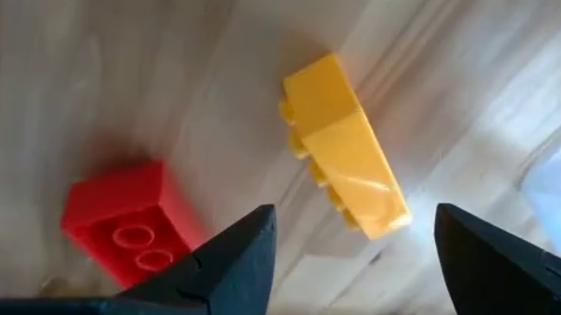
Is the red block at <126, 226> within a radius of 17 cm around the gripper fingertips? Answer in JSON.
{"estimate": true}
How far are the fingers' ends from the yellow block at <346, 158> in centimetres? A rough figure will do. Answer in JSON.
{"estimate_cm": 2}
